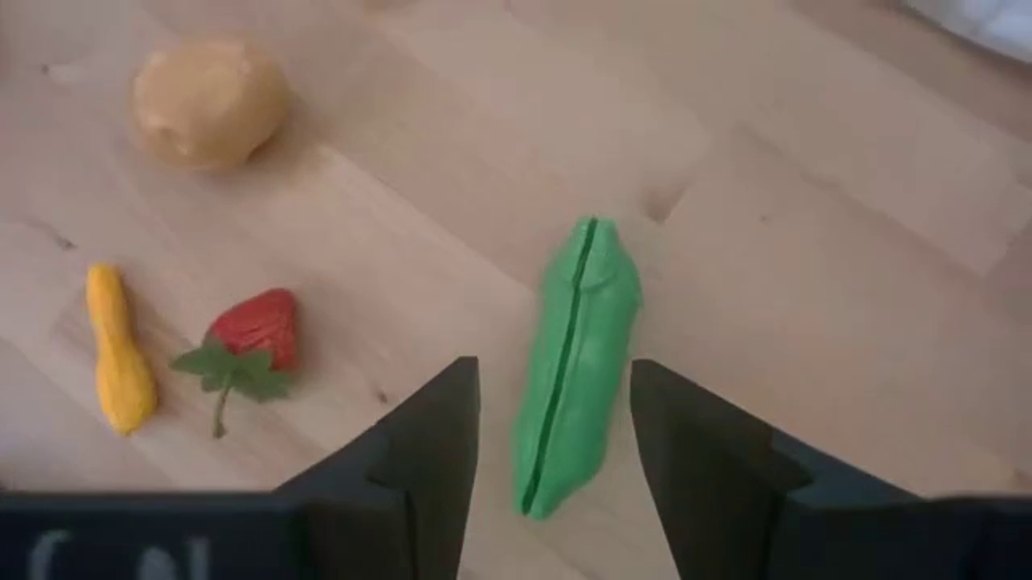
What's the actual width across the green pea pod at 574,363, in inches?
1.2 inches
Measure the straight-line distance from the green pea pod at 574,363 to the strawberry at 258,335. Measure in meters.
0.113 meters
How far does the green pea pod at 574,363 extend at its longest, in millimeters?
96 millimeters
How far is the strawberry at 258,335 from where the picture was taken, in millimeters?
186 millimeters
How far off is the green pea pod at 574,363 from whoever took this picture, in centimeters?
16.6 centimeters
